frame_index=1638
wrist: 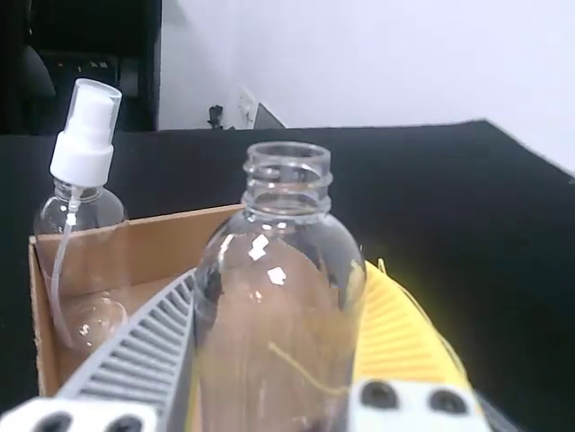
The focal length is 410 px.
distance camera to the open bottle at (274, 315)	9.1 cm
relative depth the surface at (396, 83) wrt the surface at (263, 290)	81.5 cm
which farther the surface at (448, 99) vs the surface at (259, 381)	The surface at (448, 99)
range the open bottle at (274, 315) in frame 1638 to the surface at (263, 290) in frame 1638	0.6 cm
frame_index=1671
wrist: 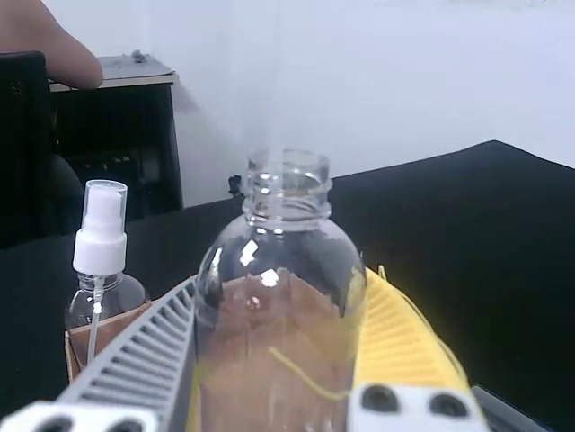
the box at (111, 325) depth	19.9 cm
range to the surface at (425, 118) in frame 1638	85.6 cm
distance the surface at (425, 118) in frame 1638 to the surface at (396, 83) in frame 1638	11.2 cm
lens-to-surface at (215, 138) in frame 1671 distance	169.0 cm
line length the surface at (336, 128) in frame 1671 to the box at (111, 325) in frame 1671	99.1 cm
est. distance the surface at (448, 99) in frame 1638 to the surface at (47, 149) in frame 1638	70.3 cm
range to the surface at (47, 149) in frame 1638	44.4 cm
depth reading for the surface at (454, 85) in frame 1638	78.9 cm
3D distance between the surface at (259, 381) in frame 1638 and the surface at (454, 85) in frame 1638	82.4 cm
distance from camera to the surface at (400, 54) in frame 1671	88.1 cm
